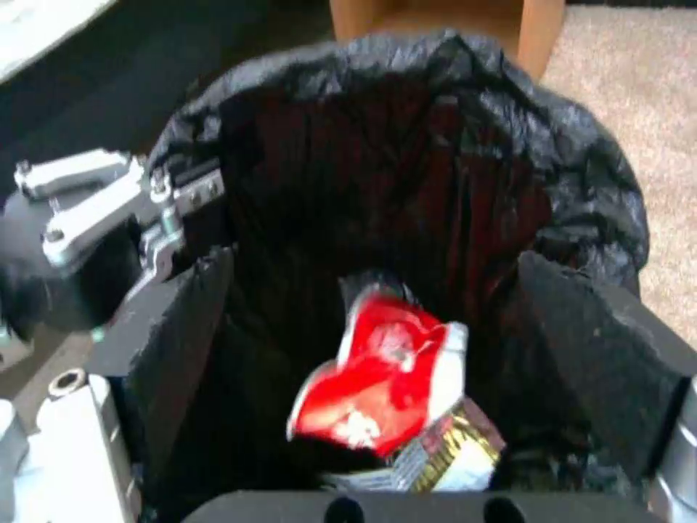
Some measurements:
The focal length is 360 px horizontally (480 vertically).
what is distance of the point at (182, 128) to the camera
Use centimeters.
Looks like 20.1 cm.

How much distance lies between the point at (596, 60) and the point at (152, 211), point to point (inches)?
Roughly 35.1 in.

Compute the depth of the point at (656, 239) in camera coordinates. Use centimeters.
Maybe 50.5 cm.

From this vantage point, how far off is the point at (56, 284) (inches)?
Looks like 6.0 in.

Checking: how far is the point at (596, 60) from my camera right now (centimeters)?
Estimated at 74.2 cm.

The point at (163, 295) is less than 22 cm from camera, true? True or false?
true

